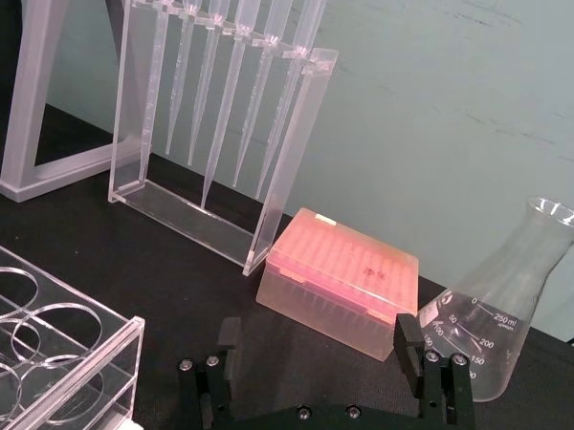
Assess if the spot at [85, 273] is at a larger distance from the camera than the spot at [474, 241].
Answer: no
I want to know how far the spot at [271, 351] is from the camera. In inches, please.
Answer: around 10.7 inches
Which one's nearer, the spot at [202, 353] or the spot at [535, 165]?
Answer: the spot at [202, 353]
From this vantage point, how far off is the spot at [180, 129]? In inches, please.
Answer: around 30.3 inches
